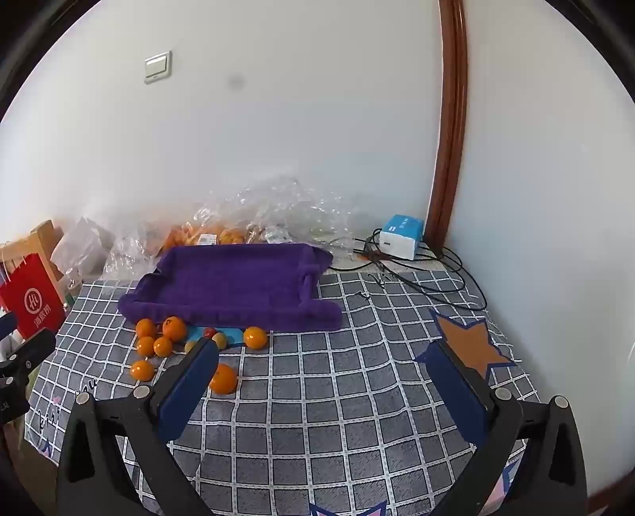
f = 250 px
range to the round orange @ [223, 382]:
11 inches.
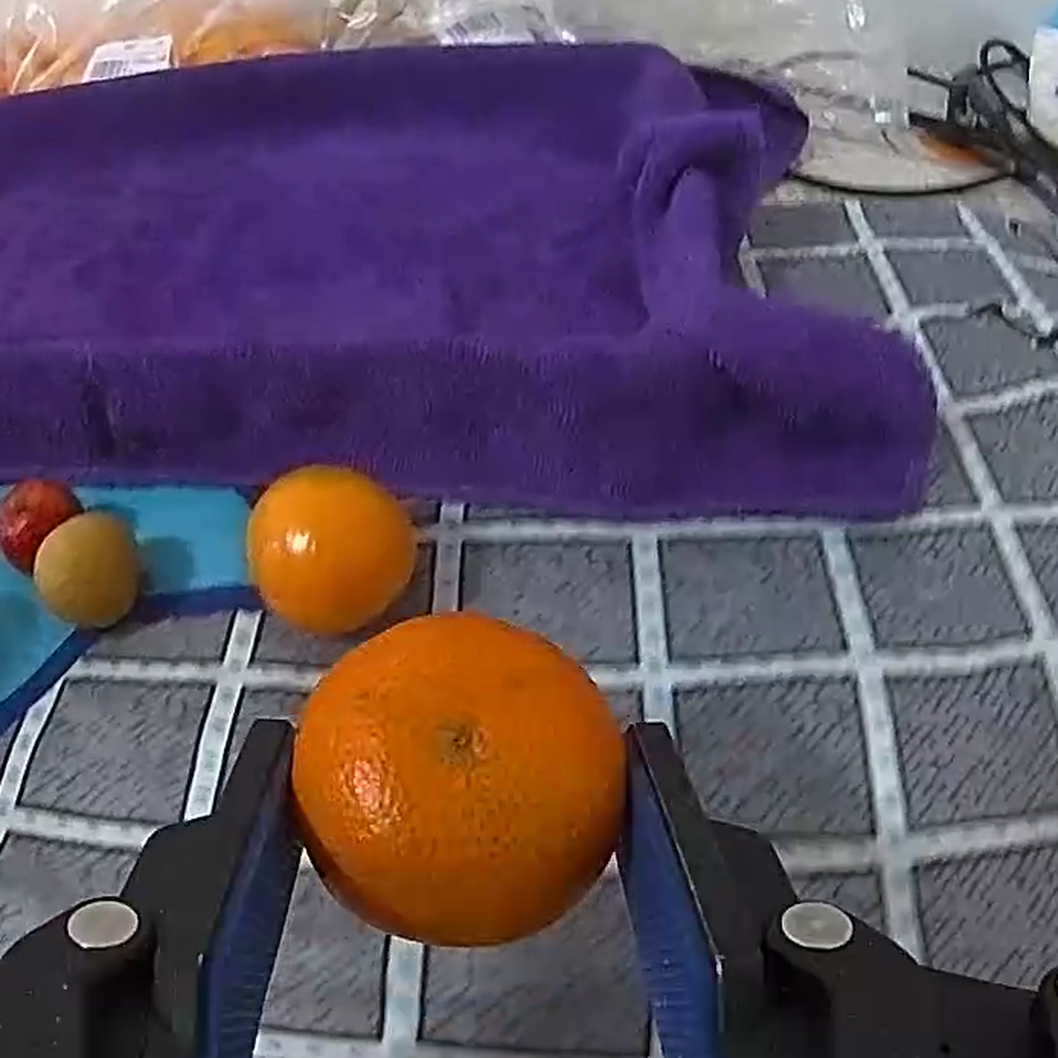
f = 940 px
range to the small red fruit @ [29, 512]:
8 inches.
